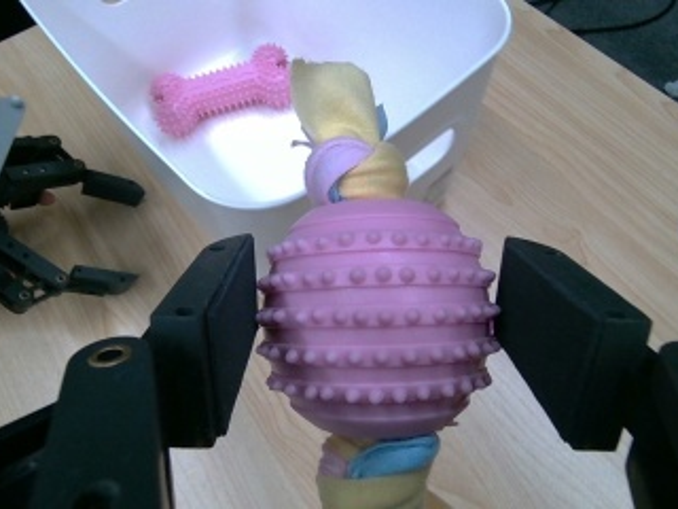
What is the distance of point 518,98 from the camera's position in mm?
388

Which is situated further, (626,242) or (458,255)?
(626,242)

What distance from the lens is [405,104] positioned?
328mm

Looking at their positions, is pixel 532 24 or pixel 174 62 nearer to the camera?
pixel 174 62

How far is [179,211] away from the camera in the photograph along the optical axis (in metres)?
0.353

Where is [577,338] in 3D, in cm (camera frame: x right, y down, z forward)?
(4.1, 1.4, 7.8)

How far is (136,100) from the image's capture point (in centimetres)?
37.6

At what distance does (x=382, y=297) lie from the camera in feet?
0.283

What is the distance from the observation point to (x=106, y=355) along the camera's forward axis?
0.234 ft

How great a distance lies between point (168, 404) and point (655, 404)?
0.255 feet

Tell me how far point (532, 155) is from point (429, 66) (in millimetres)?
129

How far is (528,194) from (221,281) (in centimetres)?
31.7

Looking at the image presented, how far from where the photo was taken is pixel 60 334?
0.315 m

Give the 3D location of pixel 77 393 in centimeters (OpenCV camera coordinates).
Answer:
(-3.5, 1.9, 6.2)

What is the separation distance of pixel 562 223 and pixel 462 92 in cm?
17.1

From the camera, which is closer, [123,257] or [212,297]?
[212,297]

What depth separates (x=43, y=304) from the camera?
0.325 m

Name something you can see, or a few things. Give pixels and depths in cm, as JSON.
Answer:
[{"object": "studded pink ball", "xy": [378, 312], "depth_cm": 8.4}, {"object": "pink bone", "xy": [219, 90], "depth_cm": 36.3}]
